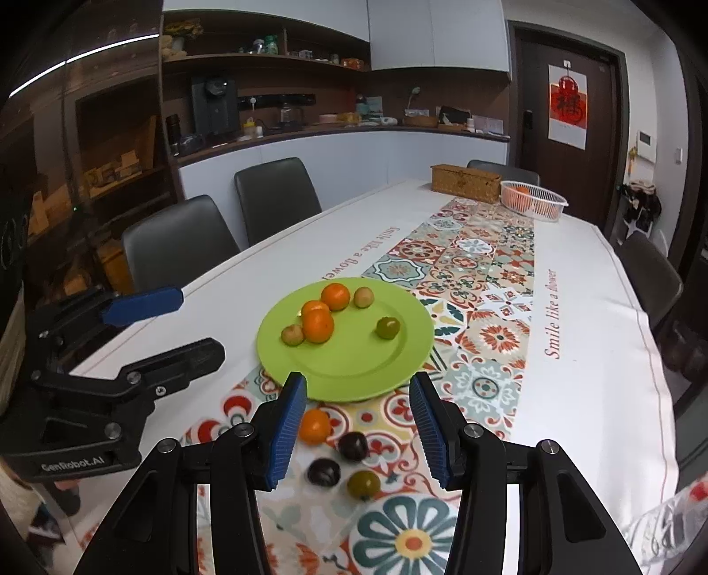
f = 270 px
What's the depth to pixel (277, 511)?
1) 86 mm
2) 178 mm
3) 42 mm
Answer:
2
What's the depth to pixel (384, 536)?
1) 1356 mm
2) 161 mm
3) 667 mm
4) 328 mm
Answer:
2
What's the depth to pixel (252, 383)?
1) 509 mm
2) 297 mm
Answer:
2
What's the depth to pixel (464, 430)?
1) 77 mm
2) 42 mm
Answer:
1
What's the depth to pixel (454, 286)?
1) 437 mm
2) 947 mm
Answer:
1
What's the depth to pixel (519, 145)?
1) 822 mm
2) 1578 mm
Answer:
2
